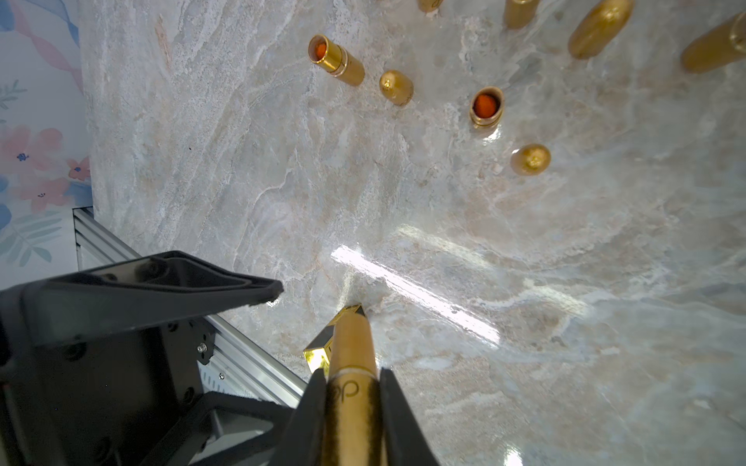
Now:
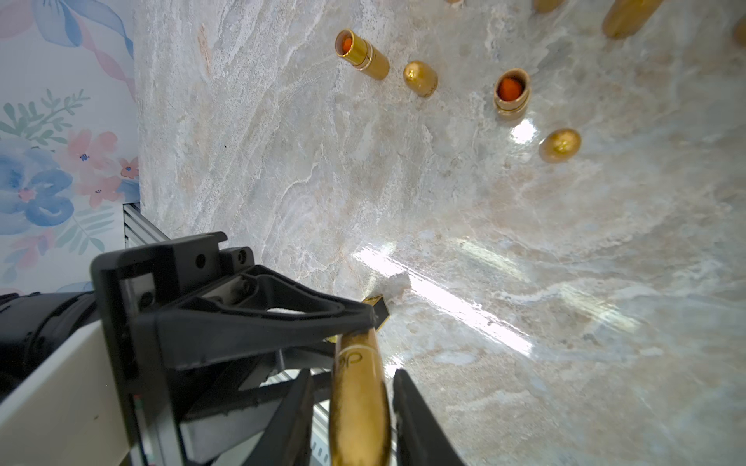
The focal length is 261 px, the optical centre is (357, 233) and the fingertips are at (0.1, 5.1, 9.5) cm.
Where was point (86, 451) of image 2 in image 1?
out of view
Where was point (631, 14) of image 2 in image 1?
[595, 36]
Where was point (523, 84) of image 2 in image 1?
[498, 102]
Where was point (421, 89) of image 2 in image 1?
[397, 98]
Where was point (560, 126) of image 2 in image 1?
[531, 140]
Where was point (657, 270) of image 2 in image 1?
[616, 277]
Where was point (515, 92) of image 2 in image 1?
[490, 110]
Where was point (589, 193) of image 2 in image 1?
[556, 205]
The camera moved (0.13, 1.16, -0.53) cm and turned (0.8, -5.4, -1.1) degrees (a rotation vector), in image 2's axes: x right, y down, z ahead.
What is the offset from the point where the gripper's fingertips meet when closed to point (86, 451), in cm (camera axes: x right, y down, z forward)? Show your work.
Match in image 1: out of view, so can't triangulate
Estimated depth ≈ 8.7 cm
Right of the camera ≈ -9.0 cm
Down from the camera ≈ 6.8 cm
From the fingertips = (right, down, depth) − fingertips = (-9.0, 6.8, 8.7) − (0.1, 5.1, 9.5) = (-9.1, 1.7, -0.8) cm
If I closed now, would that point be between the fingertips? no
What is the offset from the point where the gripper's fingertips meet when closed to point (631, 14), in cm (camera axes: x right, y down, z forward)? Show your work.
Match in image 1: (595, 36)
Lens distortion: small, but non-square pixels can throw off triangulation
Estimated depth ≈ 13.5 cm
Right of the camera ≈ 14.3 cm
Down from the camera ≈ -10.6 cm
From the fingertips = (right, down, depth) − fingertips = (14.3, -10.6, 13.5) − (0.1, 5.1, 9.5) = (14.2, -15.7, 4.0) cm
If I closed now, would that point be between the fingertips? no
